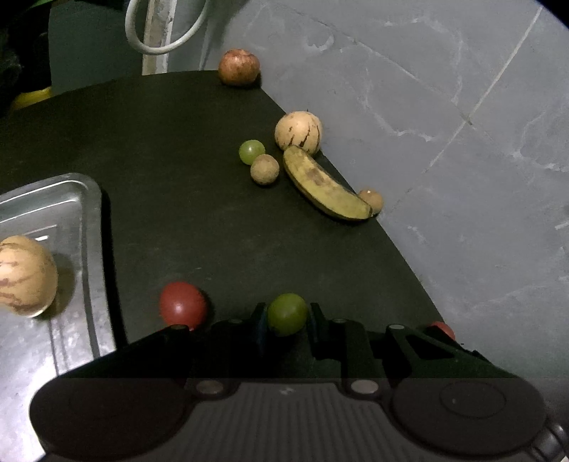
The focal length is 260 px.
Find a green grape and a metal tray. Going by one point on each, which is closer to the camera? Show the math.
Green grape: at (287, 313), depth ≈ 14.3 cm
Metal tray: at (71, 199), depth ≈ 16.6 cm
Comparison: 14.3 < 16.6
Answer: green grape
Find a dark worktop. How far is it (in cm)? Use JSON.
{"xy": [185, 184], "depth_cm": 21.7}
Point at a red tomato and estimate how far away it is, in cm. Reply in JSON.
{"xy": [182, 310], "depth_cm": 13.8}
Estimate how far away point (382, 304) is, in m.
0.21
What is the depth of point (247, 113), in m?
0.31
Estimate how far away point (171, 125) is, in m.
0.26
